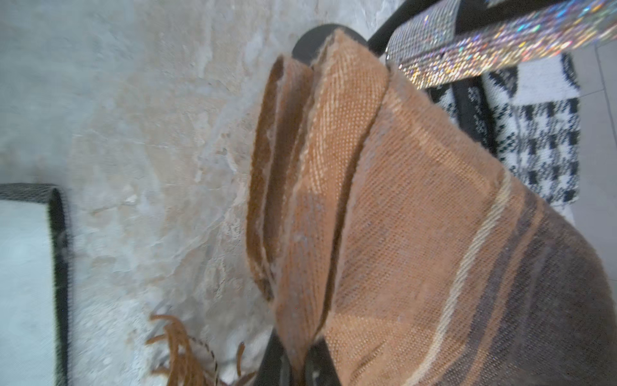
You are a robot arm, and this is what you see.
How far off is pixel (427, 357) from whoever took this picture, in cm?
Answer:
11.5 centimeters
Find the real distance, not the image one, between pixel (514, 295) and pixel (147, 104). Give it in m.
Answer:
0.288 meters
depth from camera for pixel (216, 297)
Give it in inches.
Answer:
7.6 inches
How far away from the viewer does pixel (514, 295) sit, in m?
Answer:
0.129 meters
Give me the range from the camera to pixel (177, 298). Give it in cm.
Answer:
18.3 centimeters
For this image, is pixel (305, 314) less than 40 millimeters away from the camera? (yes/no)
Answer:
no
